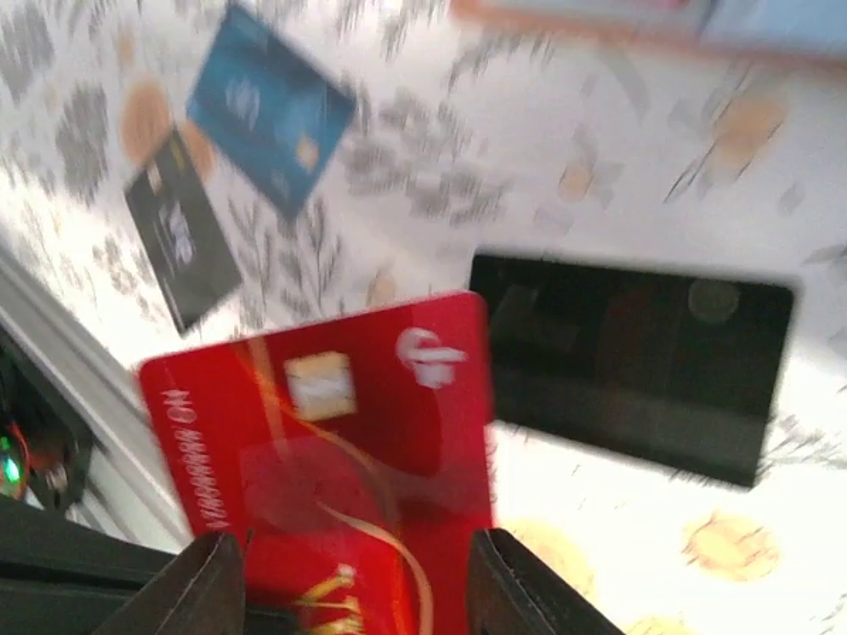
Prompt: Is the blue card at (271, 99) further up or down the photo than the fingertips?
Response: Up.

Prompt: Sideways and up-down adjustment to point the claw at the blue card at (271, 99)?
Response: 4 cm to the left / 6 cm up.

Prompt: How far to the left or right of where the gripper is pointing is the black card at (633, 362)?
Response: 7 cm to the right.

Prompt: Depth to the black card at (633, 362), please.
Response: About 17 cm.

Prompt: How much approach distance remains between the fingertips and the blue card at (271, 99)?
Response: About 19 cm.

